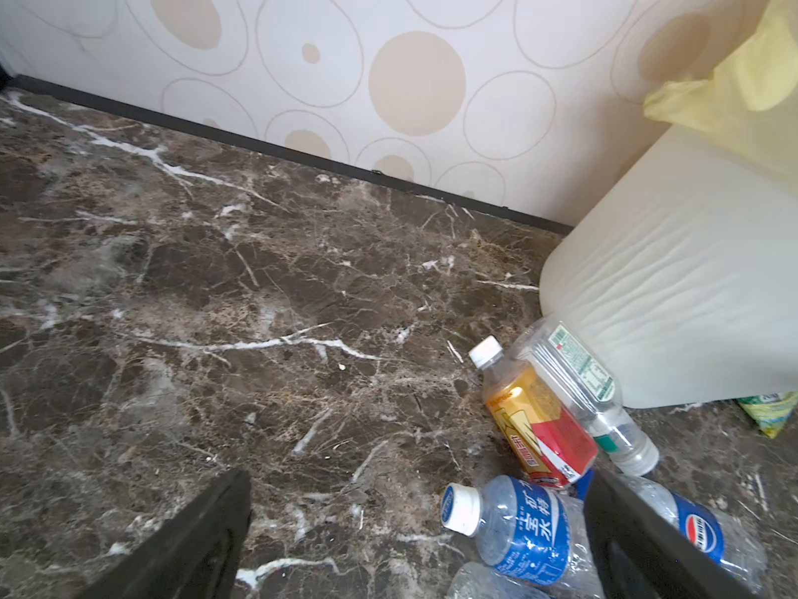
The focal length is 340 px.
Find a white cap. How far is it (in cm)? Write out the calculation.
Pixel: (462, 497)
Opposite edges: (441, 504), (480, 514)
Apparent size = sqrt((480 - 441)**2 + (514 - 504)**2) = 40 px
Real size ~ 3.0 cm
Depth = focal length * real size / apparent size = 340 * 3.0 / 40 = 25.5 cm
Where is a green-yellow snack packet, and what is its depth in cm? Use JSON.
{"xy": [768, 408], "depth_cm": 42.5}
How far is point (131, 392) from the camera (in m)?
0.26
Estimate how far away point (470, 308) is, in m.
0.38
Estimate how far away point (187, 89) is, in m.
0.37
